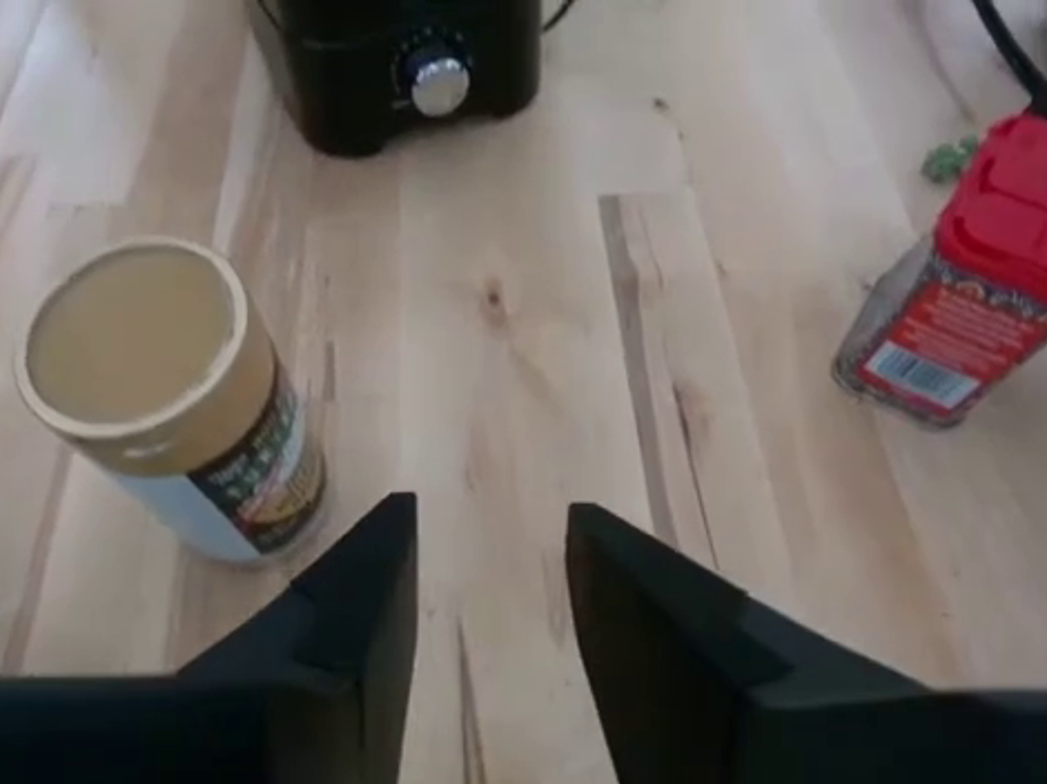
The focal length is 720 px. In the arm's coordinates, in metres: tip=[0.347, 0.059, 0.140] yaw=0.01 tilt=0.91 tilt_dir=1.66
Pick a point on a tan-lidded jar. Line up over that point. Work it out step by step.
Tan-lidded jar: pixel (159, 390)
Going straight down, the gripper lands at: (510, 696)
Error right in the image ≈ -0.079 m
Error up in the image ≈ 0.053 m
Image right, in the arm's axes = (cos(yaw), sin(yaw)) = (cos(0.01), sin(0.01)) = (1.000, 0.010)
Image up, in the arm's axes = (-sin(yaw), cos(yaw)) = (-0.010, 1.000)
Move = error right · image right + error up · image up = -0.079 · (1.000, 0.010) + 0.053 · (-0.010, 1.000) = (-0.080, 0.052) m
Goal = tip + move = (0.347, 0.059) + (-0.080, 0.052) = (0.267, 0.111) m
Distance to move = √((-0.080)² + 0.052²) = 0.095 m
Lined up before moving (within 0.02 m)? 0.095 ≥ 0.02, so no
